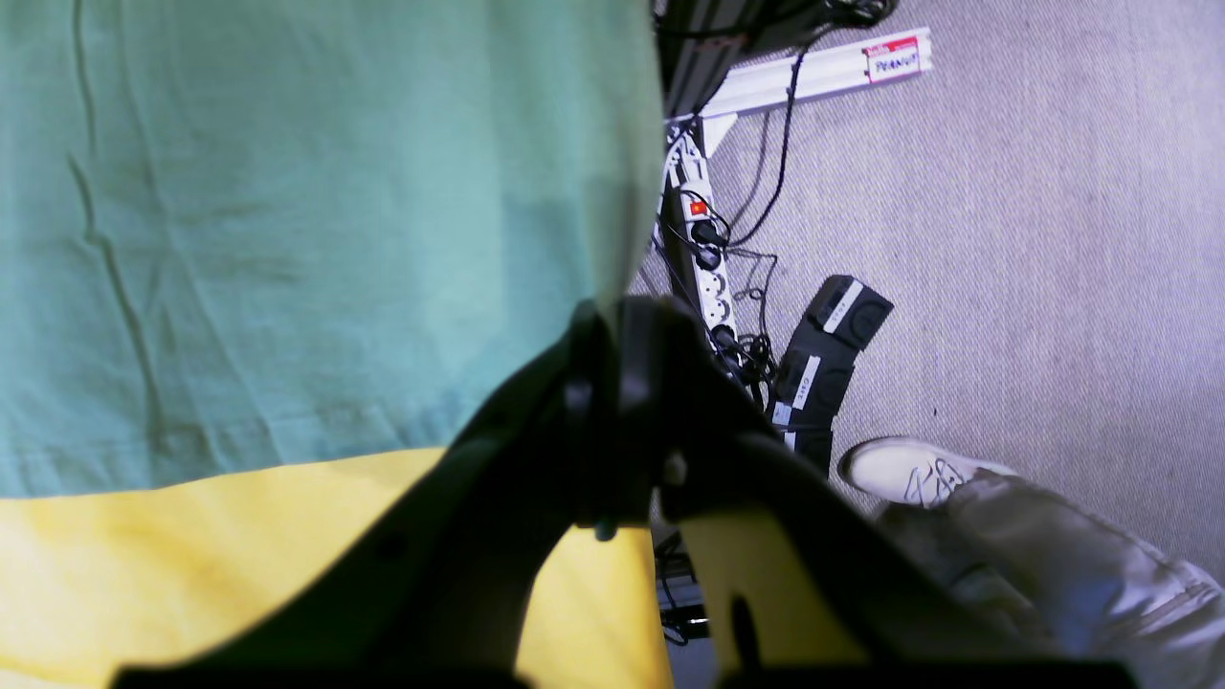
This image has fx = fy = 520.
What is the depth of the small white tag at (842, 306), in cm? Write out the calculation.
Real span ~ 9.9 cm
Endpoints: (826, 331), (859, 282)
Span in pixels = sqrt((859 - 826)**2 + (331 - 282)**2) = 59 px
Depth = focal length * real span / span in pixels = 520 * 9.9 / 59 = 87.3 cm
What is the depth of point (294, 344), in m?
0.177
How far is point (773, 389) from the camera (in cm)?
96.4
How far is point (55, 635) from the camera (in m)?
0.200
